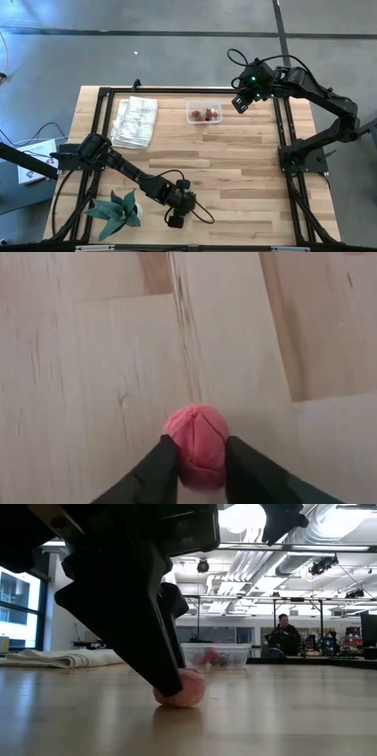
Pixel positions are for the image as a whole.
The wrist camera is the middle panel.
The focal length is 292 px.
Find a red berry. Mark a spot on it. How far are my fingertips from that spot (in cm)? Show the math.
Where the fingertips would meet: pixel (206, 451), depth ≈ 11.0 cm
Red berry: pixel (196, 445), depth ≈ 9.7 cm
Forward = object depth − fingertip depth = 9.7 − 11.0 = -1.3 cm
Right of the fingertips ≈ -0.4 cm
Down from the fingertips ≈ -0.4 cm
Total distance = √(forward² + right² + down²) = √((-1.3)² + (-0.4)² + (-0.4)²) = 1.4 cm
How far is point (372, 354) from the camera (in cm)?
13.7
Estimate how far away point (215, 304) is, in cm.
13.2
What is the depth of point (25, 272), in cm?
12.5
